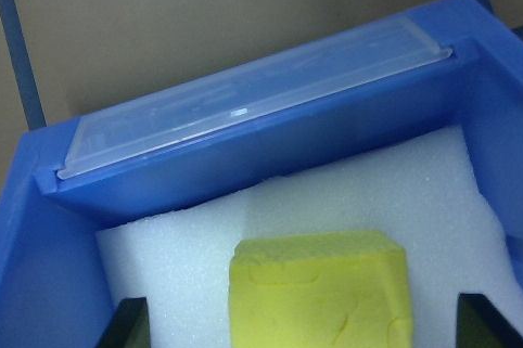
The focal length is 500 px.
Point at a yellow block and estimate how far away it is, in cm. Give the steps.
Position in the image: (321, 313)
Opposite edges: (229, 316), (412, 307)
Size in the image = sqrt((412 - 229)**2 + (316 - 307)**2) = 183 px
Physical size ~ 5.8 cm
Distance = focal length * physical size / size in the image = 500 * 5.8 / 183 = 15.8 cm
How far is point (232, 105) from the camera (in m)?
0.20
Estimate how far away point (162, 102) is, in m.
0.21
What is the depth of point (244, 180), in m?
0.23
